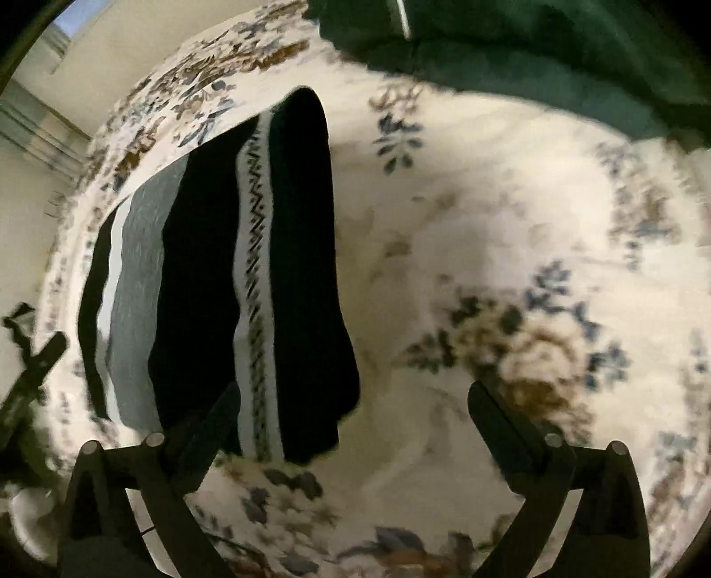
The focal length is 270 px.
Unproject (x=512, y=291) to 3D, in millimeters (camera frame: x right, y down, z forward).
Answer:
(85, -5, 128)

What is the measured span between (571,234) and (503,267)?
0.061m

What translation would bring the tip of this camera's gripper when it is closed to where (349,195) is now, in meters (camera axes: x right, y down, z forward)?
(-0.004, -0.098, 0.020)

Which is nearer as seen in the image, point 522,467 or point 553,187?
point 522,467

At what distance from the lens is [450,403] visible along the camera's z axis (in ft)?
0.409

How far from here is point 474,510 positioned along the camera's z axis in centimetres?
10.8

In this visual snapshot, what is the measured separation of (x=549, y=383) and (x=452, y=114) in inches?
7.25

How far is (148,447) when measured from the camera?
2.23 inches

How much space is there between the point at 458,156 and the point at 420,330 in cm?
10.9

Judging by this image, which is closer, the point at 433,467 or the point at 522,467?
the point at 522,467

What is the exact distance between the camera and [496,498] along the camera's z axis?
0.108 m

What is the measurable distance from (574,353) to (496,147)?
0.139 metres

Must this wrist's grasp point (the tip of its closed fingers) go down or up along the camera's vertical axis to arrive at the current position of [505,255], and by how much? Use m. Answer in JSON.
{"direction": "up", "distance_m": 0.062}

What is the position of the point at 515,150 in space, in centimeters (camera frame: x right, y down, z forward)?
(10.8, -10.2, 13.8)

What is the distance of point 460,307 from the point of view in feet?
0.428

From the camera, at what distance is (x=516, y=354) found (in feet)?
0.405

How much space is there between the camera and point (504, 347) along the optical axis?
12.5 centimetres

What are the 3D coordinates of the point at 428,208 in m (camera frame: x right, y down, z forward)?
(0.041, -0.051, 0.140)

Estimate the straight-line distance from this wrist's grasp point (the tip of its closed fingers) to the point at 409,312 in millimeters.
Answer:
41

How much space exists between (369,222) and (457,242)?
0.049 metres

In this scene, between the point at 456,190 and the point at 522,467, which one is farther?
the point at 456,190

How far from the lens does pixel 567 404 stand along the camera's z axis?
0.113m

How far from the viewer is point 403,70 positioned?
0.166 m

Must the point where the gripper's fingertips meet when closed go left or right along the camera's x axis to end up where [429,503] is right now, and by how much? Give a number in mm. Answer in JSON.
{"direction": "right", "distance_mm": 40}

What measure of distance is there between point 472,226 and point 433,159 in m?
0.049
